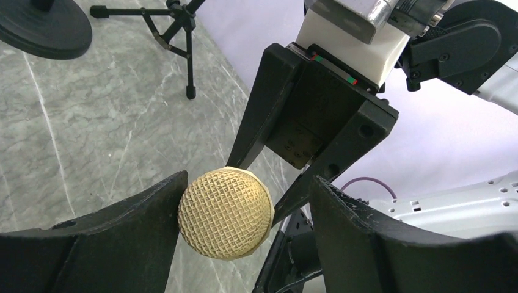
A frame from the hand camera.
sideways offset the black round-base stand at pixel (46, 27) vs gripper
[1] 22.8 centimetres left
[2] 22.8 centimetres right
1
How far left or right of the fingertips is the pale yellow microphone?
0.8 centimetres left
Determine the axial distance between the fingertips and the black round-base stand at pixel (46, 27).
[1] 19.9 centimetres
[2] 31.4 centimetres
1
